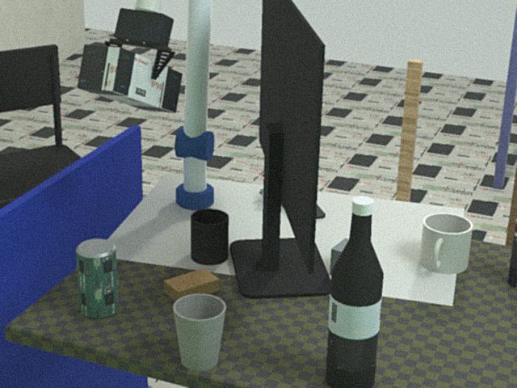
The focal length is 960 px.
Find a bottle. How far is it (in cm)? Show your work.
Location: (355, 305)
Edge pixels: (331, 291), (381, 294)
Size in the image = √((381 − 331)² + (294 − 291)²) = 50 px
True size ≈ 7.4 cm
Distance from the camera = focal length × true size / size in the image = 960 × 7.4 / 50 = 142.1 cm
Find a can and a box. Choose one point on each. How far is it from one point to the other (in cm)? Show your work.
Can: pixel (97, 278), depth ≈ 158.7 cm
Box: pixel (191, 284), depth ≈ 169.0 cm
Offset in the image plane ≈ 15.0 cm
Depth offset = 169.0 − 158.7 = 10.3 cm
Distance = √(offset in the image plane² + depth offset²) = √(15.0² + 10.3²) = 18.2 cm
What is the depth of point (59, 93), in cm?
360.1
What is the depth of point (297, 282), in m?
1.73
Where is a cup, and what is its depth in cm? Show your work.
Location: (199, 332)
Edge pixels: (199, 293), (199, 370)
Size in the image = 370 − 293 = 77 px
True size ≈ 11.9 cm
Distance from the camera = focal length × true size / size in the image = 960 × 11.9 / 77 = 148.4 cm
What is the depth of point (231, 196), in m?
2.10
